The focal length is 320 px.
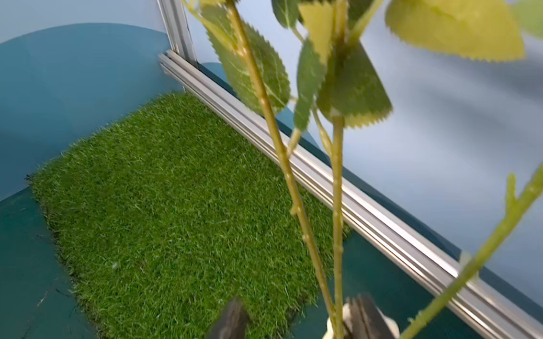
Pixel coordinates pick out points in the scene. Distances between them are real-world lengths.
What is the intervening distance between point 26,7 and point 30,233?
0.314 meters

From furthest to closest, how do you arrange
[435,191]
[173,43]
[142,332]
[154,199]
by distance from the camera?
1. [173,43]
2. [154,199]
3. [142,332]
4. [435,191]

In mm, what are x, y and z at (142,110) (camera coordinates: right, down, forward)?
(-263, -119, 676)

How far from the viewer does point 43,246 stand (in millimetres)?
501

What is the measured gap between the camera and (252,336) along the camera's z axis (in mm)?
380

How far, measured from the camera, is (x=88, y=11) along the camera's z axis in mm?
536

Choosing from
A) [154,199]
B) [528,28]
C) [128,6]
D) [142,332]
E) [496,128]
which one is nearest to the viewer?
[528,28]

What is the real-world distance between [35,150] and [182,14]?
0.339 m

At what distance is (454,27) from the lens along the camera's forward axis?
9.8 cm

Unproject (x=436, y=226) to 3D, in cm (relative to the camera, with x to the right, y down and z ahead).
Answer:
(19.0, 5.9, 36.2)

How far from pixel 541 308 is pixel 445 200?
4.85 inches

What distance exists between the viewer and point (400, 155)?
0.358 m

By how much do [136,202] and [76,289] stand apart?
13.0 cm

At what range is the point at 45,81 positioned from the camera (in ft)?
1.766

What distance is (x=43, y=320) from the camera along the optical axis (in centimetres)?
42.8

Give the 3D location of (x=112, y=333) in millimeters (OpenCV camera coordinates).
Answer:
(-182, 174, 403)

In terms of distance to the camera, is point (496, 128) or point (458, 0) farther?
point (496, 128)

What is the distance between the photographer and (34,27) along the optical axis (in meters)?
0.500

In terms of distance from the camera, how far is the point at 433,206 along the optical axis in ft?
1.156

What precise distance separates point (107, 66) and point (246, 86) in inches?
21.43

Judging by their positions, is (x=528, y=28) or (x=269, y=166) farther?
(x=269, y=166)

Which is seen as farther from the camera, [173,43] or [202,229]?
[173,43]

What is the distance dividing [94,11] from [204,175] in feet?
1.037
